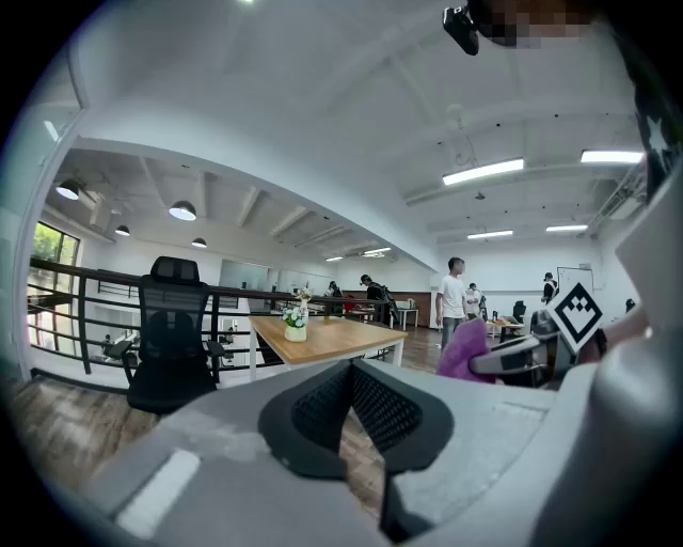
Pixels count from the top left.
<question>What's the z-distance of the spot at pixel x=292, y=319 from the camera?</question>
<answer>83 centimetres</answer>
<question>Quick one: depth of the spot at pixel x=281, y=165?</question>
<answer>162 centimetres</answer>
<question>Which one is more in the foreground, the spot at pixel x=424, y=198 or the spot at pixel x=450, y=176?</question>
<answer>the spot at pixel x=450, y=176</answer>
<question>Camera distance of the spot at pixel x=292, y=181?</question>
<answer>172 centimetres</answer>
